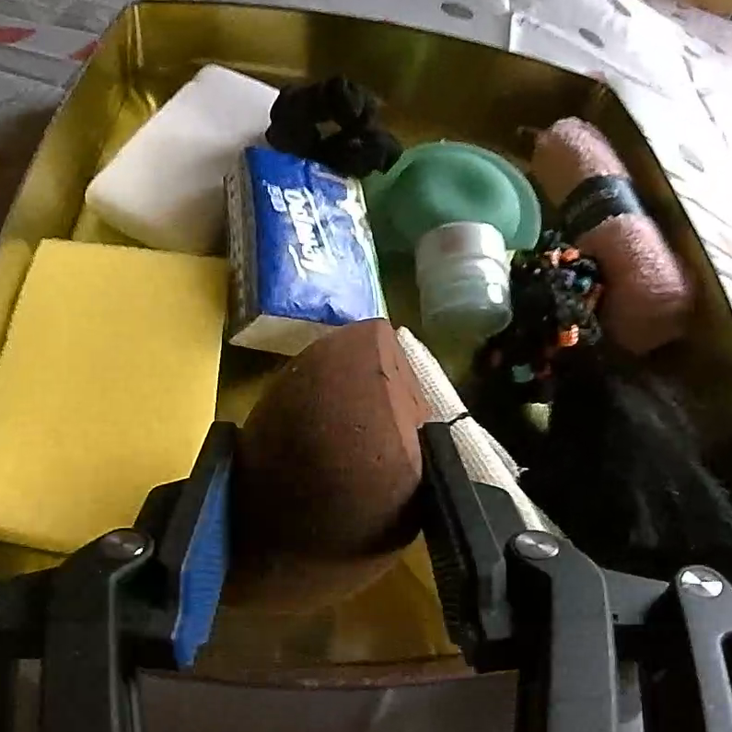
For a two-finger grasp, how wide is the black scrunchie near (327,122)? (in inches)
Approximately 1.4 inches
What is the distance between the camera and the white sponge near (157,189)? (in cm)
Approximately 21.5 centimeters
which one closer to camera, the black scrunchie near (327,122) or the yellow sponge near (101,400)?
The yellow sponge
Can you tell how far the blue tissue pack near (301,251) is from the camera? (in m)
Approximately 0.186 meters
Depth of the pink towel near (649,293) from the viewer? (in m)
Approximately 0.213 meters
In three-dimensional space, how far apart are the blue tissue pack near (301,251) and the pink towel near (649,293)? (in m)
Approximately 0.148 meters
